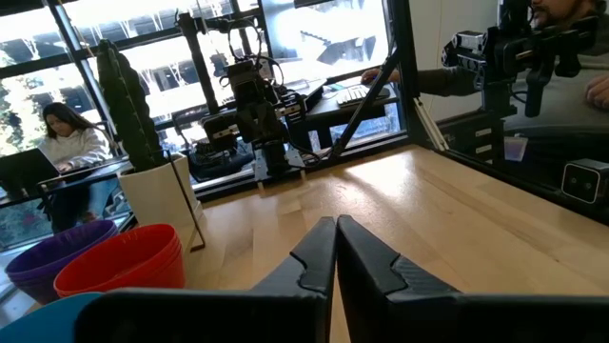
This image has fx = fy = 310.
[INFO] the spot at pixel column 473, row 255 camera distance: 36.6 centimeters
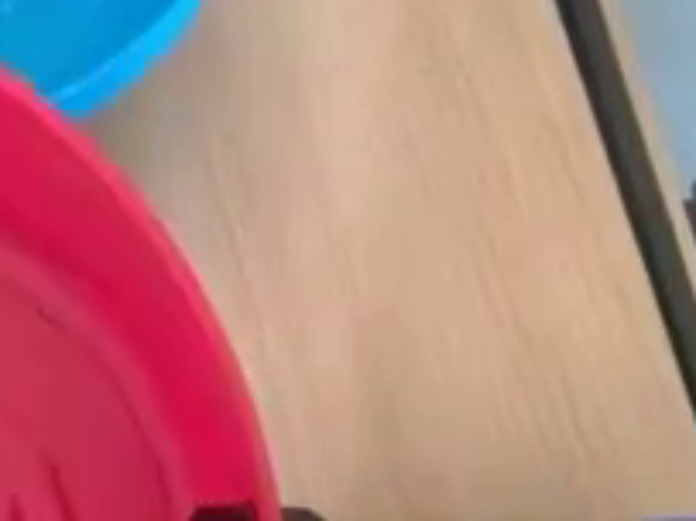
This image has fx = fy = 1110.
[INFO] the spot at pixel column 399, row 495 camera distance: 25.0 centimeters
